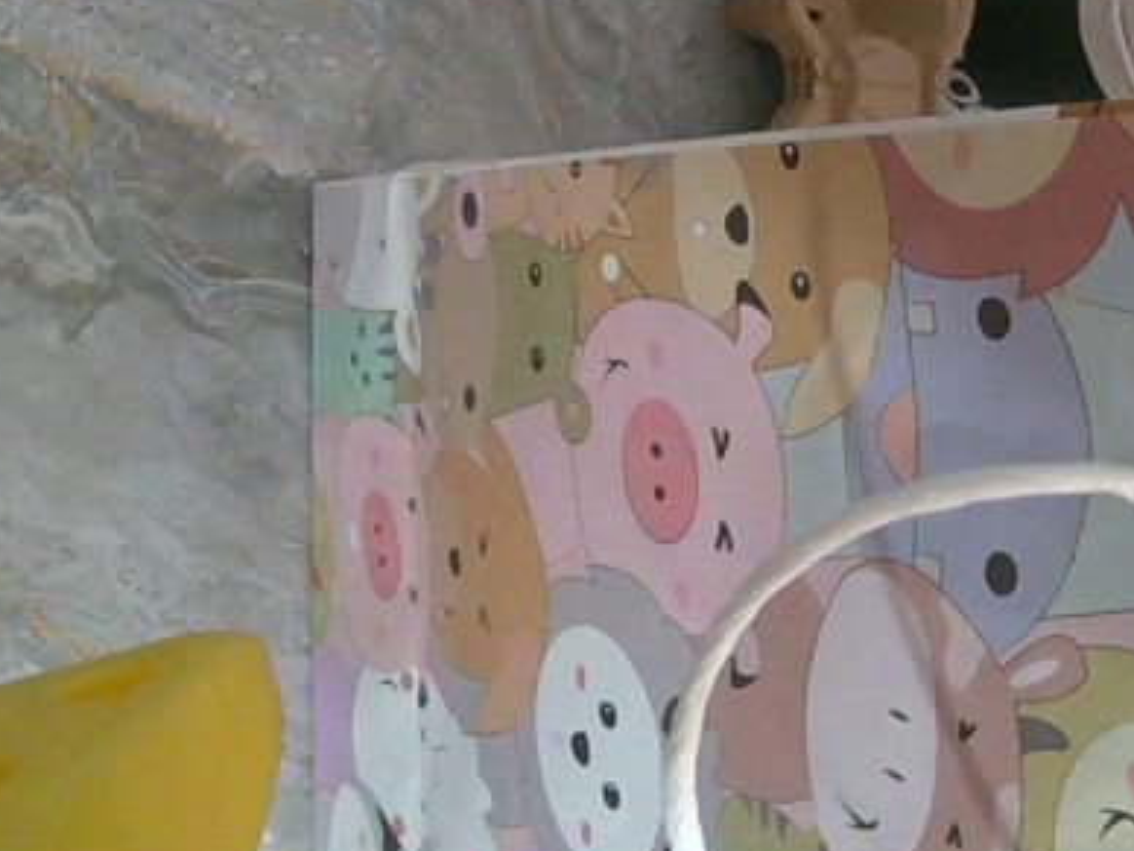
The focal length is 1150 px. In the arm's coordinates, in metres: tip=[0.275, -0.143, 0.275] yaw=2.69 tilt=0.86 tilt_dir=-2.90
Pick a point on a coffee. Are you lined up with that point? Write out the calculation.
Coffee: pixel (1126, 1)
Spot straight below the gripper: (48, 449)
Gap right in the image ≈ 0.323 m
Gap up in the image ≈ 0.151 m
Image right, in the arm's axes = (cos(yaw), sin(yaw)) = (cos(2.69), sin(2.69)) = (-0.900, 0.436)
Image up, in the arm's axes = (-sin(yaw), cos(yaw)) = (-0.436, -0.900)
Move = gap right * image right + gap up * image up = 0.323 * (-0.900, 0.436) + 0.151 * (-0.436, -0.900) = (-0.357, 0.005) m
Target = tip + move = (0.275, -0.143) + (-0.357, 0.005) = (-0.082, -0.138) m
Length of the move = sqrt((-0.357)^2 + 0.005^2) = 0.357 m
Lined up (within 0.02 m)? 0.357 >= 0.02, so no
